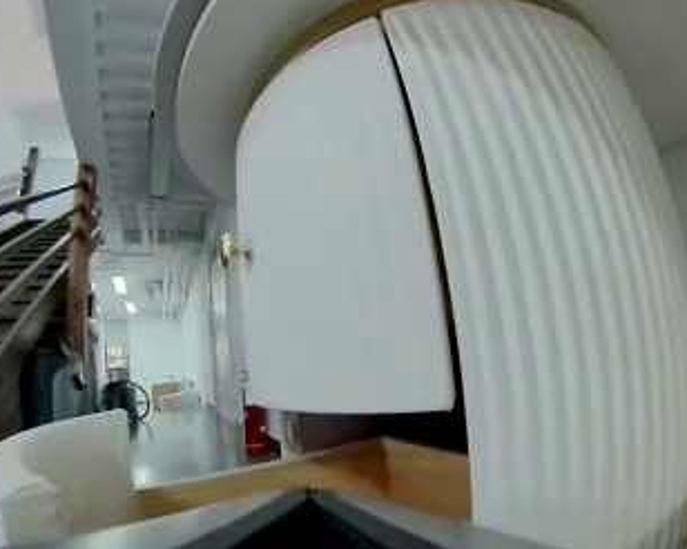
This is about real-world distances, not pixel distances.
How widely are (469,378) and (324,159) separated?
0.133 meters

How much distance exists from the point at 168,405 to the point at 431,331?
3.888 meters

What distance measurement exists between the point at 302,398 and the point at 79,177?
3383mm

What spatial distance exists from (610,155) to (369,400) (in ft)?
0.575

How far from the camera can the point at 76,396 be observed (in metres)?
1.713

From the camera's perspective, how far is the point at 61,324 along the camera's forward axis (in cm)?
208.3

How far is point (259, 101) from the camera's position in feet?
0.772

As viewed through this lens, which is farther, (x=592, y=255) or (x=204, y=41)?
(x=204, y=41)

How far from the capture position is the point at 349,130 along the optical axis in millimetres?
178

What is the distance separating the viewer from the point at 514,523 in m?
0.115

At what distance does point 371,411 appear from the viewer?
0.477ft

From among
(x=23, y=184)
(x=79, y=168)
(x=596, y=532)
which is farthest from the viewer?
(x=23, y=184)

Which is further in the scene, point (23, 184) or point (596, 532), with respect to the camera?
point (23, 184)

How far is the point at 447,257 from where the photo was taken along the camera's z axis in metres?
0.146

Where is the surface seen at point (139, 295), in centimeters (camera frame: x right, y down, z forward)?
(-242.5, 19.6, 362.9)

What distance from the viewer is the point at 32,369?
135.7cm

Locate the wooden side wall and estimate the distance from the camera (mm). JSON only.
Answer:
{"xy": [357, 478], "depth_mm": 311}

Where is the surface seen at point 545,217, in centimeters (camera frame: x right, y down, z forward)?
(9.0, -2.7, 14.2)
